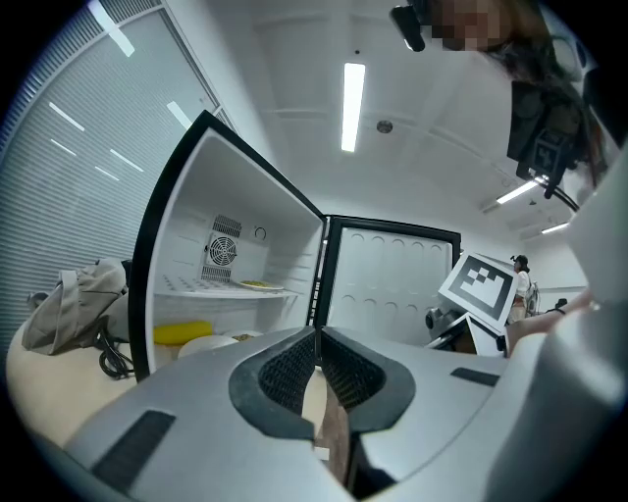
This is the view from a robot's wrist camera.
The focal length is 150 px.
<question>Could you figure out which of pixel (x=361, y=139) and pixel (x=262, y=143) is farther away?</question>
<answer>pixel (x=361, y=139)</answer>
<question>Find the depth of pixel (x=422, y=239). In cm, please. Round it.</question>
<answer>38 centimetres</answer>
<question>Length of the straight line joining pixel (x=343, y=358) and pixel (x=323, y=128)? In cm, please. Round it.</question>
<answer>308 centimetres</answer>
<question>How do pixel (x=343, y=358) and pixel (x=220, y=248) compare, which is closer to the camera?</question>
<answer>pixel (x=343, y=358)</answer>
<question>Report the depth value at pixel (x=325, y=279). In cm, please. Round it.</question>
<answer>41 centimetres</answer>
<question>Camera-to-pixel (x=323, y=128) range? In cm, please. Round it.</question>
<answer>218 centimetres</answer>
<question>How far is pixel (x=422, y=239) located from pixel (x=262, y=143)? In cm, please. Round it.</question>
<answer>252 centimetres</answer>
